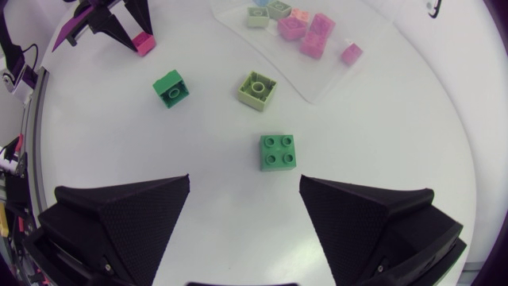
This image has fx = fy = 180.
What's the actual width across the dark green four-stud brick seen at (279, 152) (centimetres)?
It measures about 3.3 centimetres.
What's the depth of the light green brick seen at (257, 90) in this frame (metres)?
The camera is 0.194 metres from the light green brick seen at (257, 90).
